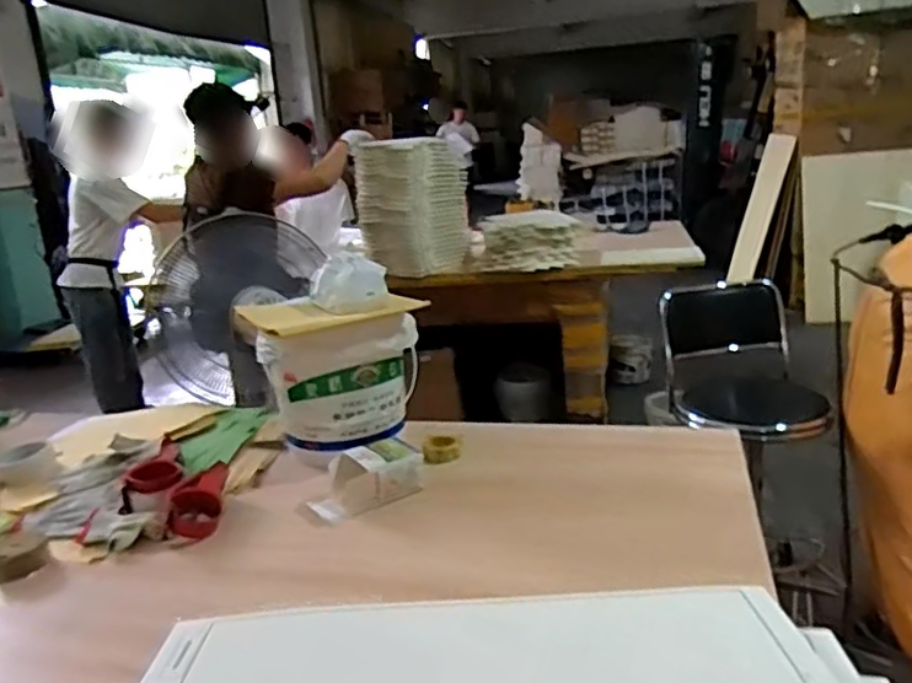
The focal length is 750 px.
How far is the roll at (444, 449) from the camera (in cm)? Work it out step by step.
Opposite edges: (422, 449), (461, 449)
Physical size ≈ 6.7 cm
Size in pixels = 461 − 422 = 39 px
Distance = focal length × physical size / size in pixels = 750 × 6.7 / 39 = 128.8 cm
